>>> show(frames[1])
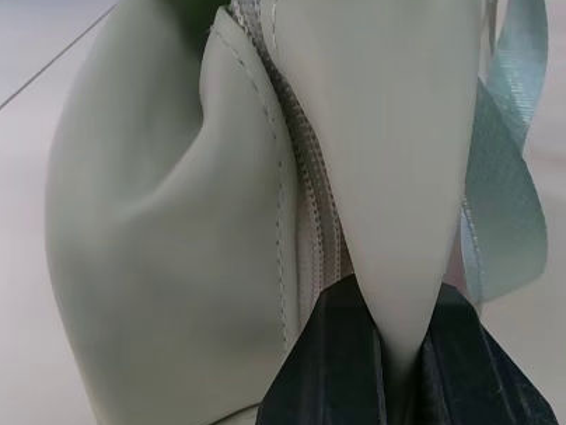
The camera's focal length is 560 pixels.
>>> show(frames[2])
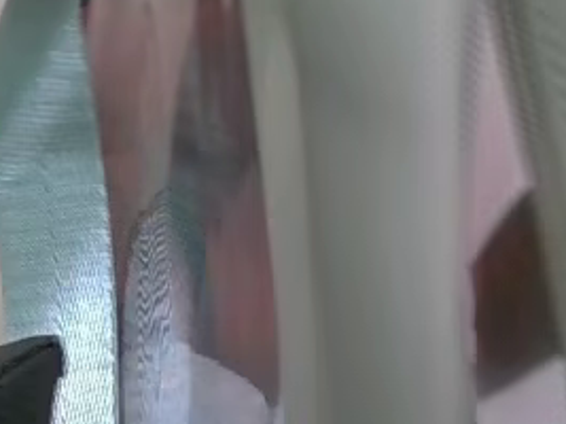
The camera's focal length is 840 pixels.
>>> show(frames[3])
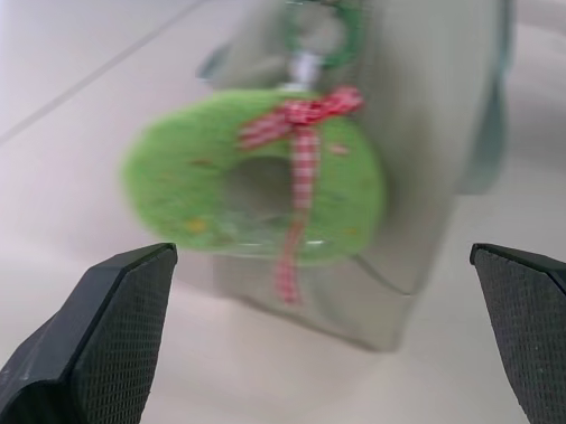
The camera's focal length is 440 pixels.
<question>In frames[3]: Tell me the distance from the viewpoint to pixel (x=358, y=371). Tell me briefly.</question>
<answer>The depth is 20.8 cm.</answer>
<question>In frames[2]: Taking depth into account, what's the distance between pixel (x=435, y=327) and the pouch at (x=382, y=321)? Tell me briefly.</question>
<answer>About 0.5 cm, straight-line.</answer>
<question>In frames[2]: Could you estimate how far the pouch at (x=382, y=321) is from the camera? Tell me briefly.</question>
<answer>Roughly 8.1 cm.</answer>
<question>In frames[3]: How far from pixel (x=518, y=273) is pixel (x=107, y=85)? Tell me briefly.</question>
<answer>33.6 cm</answer>
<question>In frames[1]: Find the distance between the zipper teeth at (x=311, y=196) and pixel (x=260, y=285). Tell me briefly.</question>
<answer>Close to 1.9 cm.</answer>
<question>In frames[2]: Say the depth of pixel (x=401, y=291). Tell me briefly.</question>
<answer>Somewhere near 8.1 cm.</answer>
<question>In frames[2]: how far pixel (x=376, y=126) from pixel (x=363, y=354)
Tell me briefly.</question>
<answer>I get 2.2 cm.</answer>
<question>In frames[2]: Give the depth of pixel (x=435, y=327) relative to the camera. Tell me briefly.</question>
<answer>Somewhere near 8.2 cm.</answer>
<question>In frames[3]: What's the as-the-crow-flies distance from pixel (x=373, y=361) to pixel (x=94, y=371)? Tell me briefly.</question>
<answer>That's roughly 17.1 cm.</answer>
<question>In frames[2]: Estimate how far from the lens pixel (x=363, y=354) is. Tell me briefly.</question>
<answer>8.1 cm from the camera.</answer>
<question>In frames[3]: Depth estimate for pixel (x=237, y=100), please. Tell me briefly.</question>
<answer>Roughly 12.4 cm.</answer>
